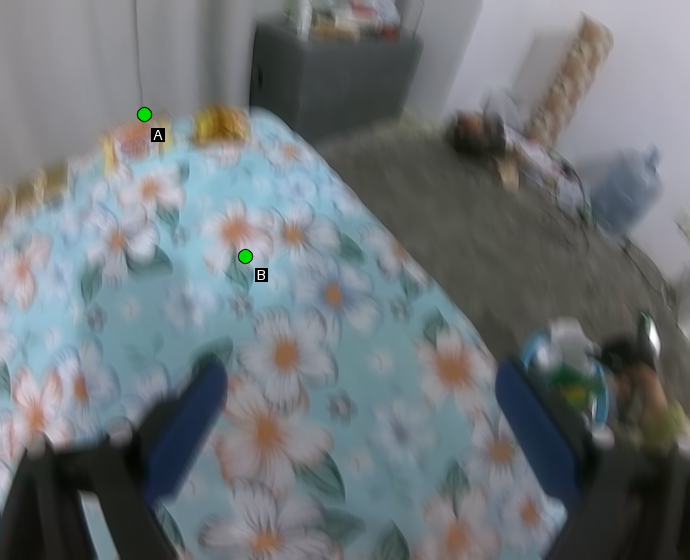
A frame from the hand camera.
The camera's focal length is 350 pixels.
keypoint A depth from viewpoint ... 33.6 inches.
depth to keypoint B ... 10.3 inches.
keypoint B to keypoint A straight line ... 37.4 inches.
